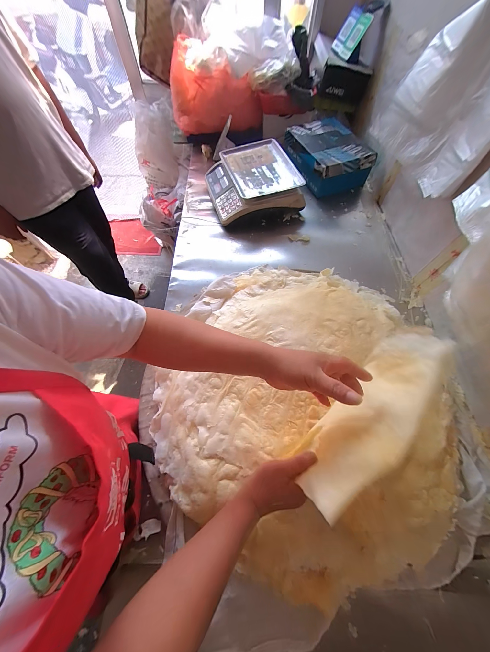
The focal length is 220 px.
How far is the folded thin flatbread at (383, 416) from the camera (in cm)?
35.7
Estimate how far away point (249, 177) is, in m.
0.864
